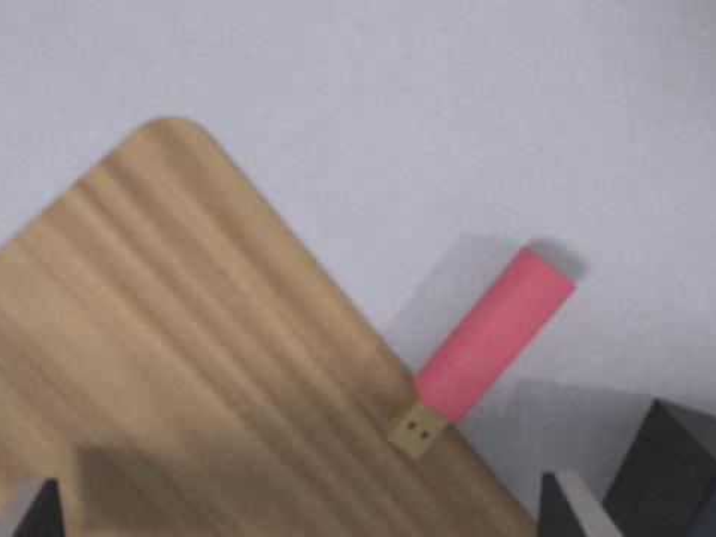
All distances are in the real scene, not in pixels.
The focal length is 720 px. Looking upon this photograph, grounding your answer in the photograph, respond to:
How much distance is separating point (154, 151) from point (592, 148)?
8.8 cm

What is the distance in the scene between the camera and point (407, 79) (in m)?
0.14

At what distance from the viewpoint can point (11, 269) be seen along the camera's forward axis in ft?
0.48

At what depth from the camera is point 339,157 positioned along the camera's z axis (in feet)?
0.48

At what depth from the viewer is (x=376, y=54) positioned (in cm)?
14.0

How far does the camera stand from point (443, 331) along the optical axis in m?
0.16

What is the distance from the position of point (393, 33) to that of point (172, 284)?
6.8 cm

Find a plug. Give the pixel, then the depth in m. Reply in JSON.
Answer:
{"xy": [479, 349], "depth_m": 0.143}

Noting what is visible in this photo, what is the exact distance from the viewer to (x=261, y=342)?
0.15 metres

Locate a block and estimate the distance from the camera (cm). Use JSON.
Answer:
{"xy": [706, 479], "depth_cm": 13.7}

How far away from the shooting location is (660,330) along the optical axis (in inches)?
6.21

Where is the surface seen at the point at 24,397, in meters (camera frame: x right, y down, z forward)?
(-0.073, 0.028, 0.156)

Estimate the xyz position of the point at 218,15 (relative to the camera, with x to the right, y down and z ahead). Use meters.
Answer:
(-0.027, -0.048, 0.137)

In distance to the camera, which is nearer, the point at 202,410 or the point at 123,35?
the point at 123,35

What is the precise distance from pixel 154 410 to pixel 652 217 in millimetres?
114

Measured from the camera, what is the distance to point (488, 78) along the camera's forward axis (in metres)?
0.14

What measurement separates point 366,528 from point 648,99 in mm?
111
